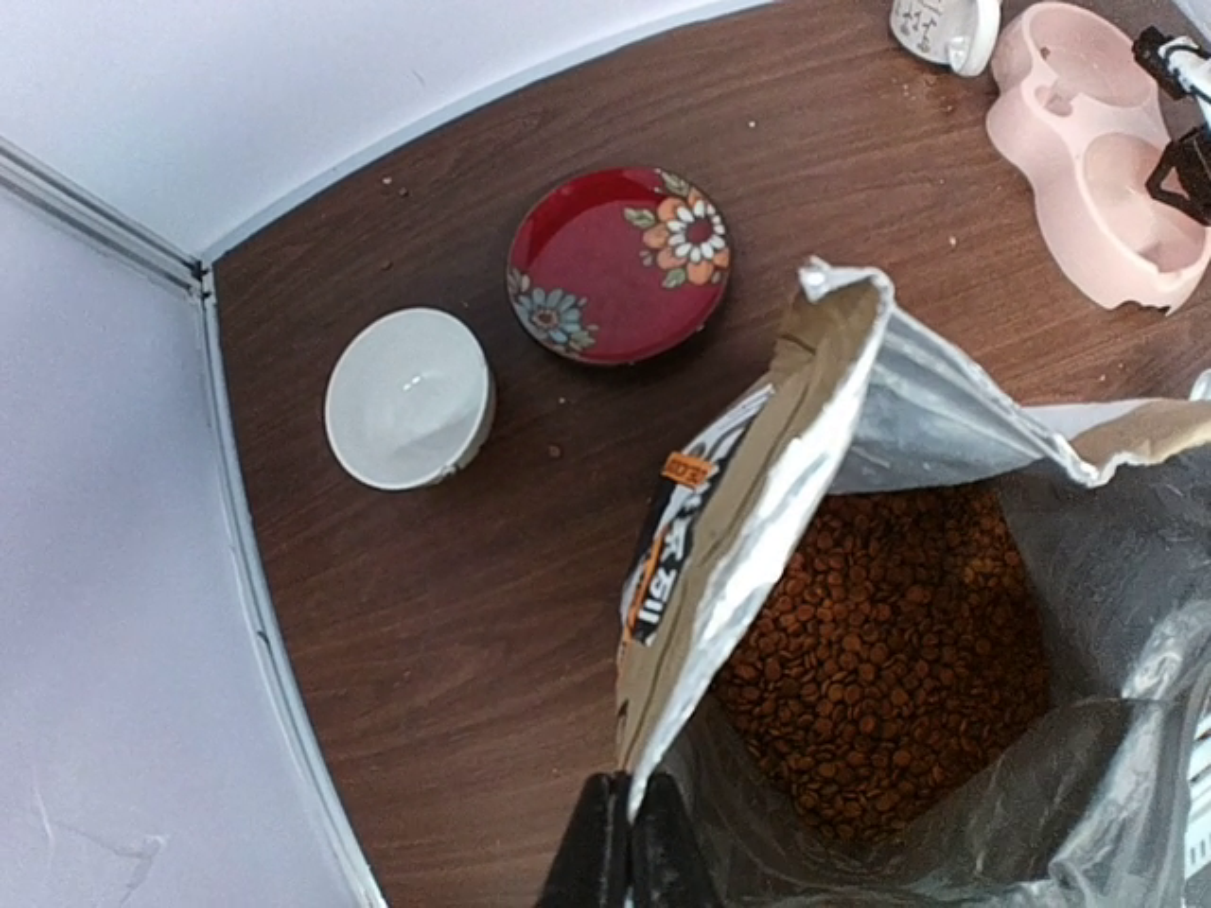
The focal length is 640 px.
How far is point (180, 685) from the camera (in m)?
0.375
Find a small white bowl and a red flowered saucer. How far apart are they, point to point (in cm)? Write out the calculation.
Small white bowl: pixel (409, 401), depth ≈ 42.7 cm
Red flowered saucer: pixel (619, 260), depth ≈ 43.5 cm
Difference across the image ≈ 17.8 cm
Depth difference = 43.5 − 42.7 = 0.8 cm
Total distance = √(difference across the image² + depth difference²) = √(17.8² + 0.8²) = 17.8 cm
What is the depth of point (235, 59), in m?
0.363
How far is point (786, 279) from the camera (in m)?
0.422
